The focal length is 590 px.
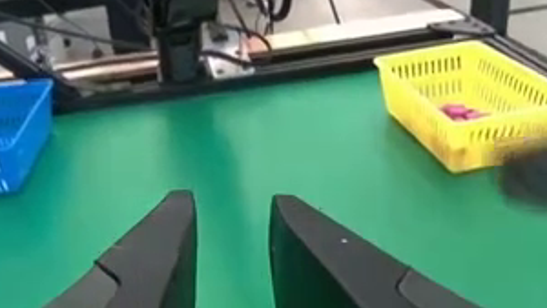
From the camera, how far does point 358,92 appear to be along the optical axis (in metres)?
0.687

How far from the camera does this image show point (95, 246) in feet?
1.512

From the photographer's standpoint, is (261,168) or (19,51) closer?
(261,168)

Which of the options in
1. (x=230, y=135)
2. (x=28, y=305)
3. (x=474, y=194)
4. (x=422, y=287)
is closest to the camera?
(x=422, y=287)

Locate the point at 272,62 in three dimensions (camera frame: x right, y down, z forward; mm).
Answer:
(-3, -115, 744)

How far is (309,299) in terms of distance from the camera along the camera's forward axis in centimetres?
8.8

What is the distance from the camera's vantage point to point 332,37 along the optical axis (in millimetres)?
803

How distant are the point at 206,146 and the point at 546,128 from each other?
29.7 cm

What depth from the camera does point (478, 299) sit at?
40.4 centimetres

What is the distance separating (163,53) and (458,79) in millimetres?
326

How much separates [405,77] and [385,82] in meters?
0.031

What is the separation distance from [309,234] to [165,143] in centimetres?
52.7

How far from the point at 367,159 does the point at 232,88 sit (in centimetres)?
21.5

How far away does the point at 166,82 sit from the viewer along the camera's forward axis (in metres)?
0.696

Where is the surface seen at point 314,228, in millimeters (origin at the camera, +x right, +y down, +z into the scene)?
(6, 11, 92)

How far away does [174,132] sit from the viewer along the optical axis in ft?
2.053

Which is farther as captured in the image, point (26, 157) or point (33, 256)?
point (26, 157)

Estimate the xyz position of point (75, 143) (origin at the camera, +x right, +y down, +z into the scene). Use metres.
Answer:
(-0.212, -0.011, 0.612)

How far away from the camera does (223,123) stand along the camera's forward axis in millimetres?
637

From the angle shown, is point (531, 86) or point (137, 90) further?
point (137, 90)

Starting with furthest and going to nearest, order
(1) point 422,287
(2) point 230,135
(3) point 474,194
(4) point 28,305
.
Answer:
(2) point 230,135 → (3) point 474,194 → (4) point 28,305 → (1) point 422,287

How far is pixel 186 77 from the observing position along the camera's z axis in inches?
27.52

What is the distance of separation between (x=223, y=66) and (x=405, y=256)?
36.8 centimetres
